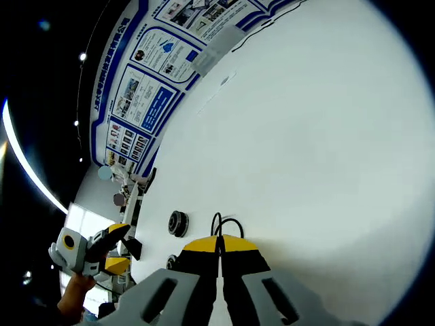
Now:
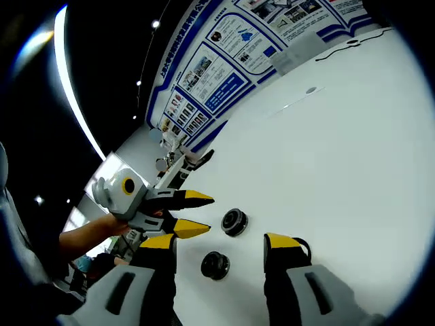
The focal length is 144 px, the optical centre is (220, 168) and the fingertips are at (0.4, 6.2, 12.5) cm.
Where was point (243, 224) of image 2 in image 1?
[185, 222]
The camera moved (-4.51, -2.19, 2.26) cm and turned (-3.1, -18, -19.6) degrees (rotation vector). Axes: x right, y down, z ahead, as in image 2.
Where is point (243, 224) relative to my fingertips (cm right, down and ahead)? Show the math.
In image 1: (185, 222)
Lens distortion: too large to triangulate
Depth ≈ 19.7 cm
Right of the camera ≈ 3.4 cm
Down from the camera ≈ 8.3 cm
Offset = (right, down, depth) - fingertips = (3.4, 8.3, 19.7) - (0.4, 6.2, 12.5) = (3.0, 2.1, 7.2) cm
If I closed now, would that point be between the fingertips? no
